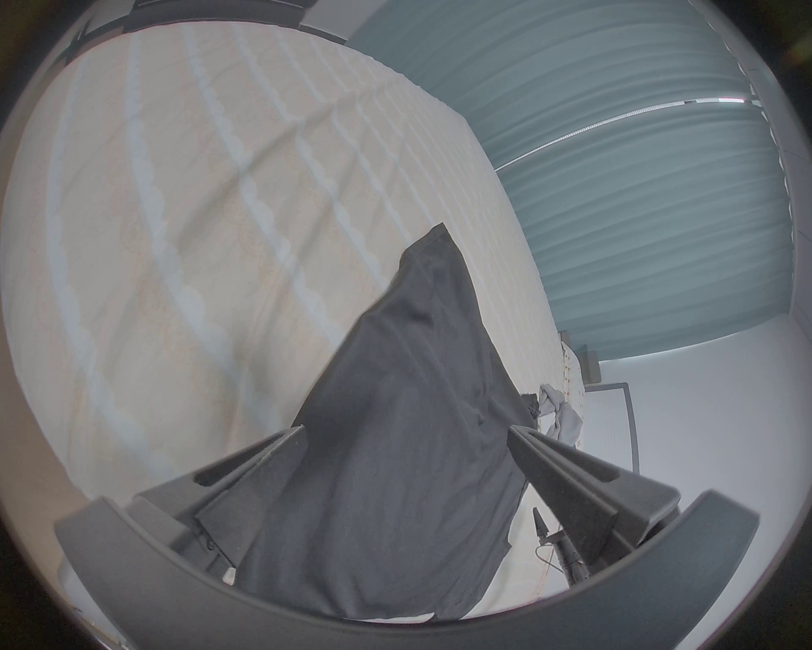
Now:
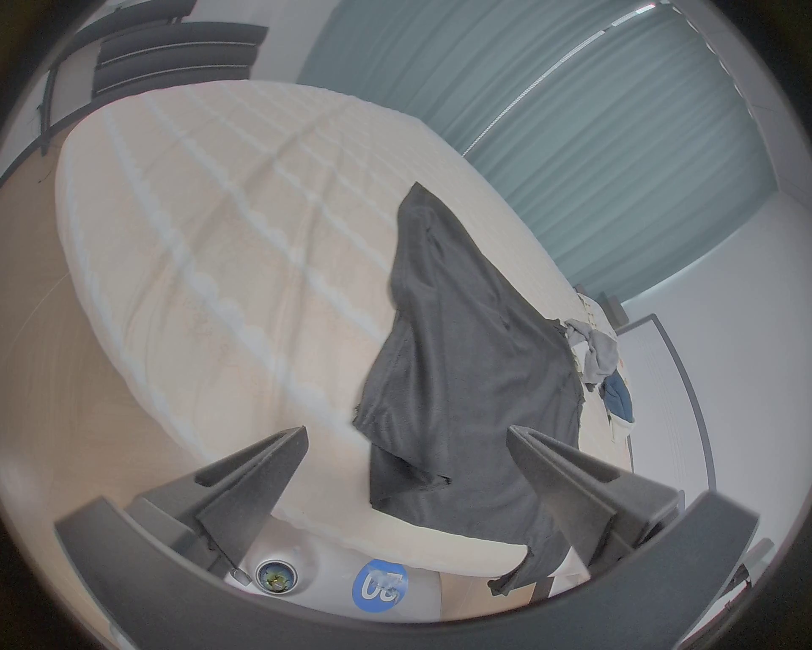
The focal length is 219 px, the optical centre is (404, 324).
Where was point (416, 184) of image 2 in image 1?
[440, 226]
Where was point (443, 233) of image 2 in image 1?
[450, 304]
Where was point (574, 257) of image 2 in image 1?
[570, 304]
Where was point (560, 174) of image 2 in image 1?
[586, 223]
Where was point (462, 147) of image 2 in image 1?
[499, 161]
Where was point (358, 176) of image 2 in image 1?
[367, 207]
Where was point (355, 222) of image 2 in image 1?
[341, 298]
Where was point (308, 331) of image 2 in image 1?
hidden
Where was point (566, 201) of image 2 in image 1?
[582, 250]
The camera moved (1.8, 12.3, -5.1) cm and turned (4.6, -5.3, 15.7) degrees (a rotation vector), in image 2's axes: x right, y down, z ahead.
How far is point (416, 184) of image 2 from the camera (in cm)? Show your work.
Same point in image 1: (440, 226)
Lens distortion: too large to triangulate
Depth ≈ 36.2 cm
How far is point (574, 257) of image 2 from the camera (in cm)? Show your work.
Same point in image 1: (570, 304)
Lens distortion: too large to triangulate
Depth ≈ 135.3 cm
